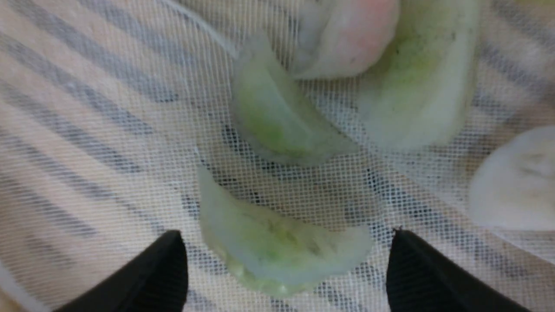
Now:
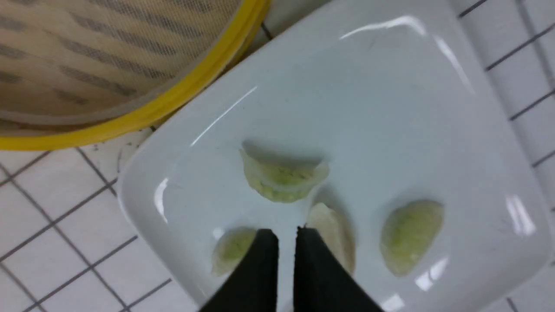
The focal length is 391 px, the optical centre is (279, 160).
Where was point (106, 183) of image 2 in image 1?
out of view
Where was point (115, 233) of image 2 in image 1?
out of view
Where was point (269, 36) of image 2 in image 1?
out of view
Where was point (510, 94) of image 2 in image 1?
out of view
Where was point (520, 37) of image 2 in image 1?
out of view
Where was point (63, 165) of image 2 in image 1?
out of view
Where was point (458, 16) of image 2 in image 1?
out of view
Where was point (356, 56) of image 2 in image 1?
out of view
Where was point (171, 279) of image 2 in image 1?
out of view
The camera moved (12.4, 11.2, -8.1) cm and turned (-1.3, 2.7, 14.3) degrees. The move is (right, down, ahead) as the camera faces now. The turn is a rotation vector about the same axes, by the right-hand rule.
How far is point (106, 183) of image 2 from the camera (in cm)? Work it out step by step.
Match in image 1: out of view, so can't triangulate
Estimated depth: about 25.5 cm
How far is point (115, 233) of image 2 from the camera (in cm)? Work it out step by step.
Match in image 1: out of view, so can't triangulate
Estimated depth: about 26.3 cm
